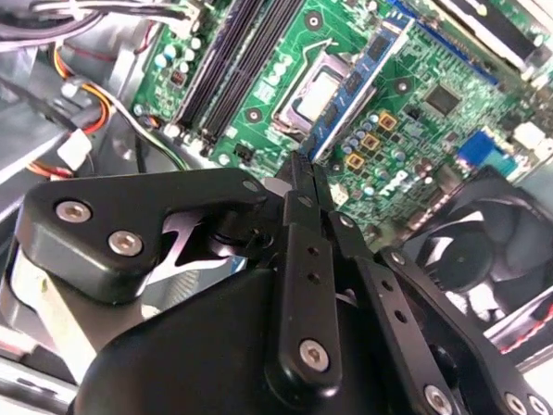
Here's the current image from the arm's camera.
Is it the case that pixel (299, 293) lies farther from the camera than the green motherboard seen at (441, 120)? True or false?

false

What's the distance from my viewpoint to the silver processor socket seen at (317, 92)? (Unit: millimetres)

about 251 millimetres

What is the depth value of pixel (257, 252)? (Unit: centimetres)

about 11 centimetres

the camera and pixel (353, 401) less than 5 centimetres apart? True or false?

false

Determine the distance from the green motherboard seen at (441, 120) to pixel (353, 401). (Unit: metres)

about 0.24 metres

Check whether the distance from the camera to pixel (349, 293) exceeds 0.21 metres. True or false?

false

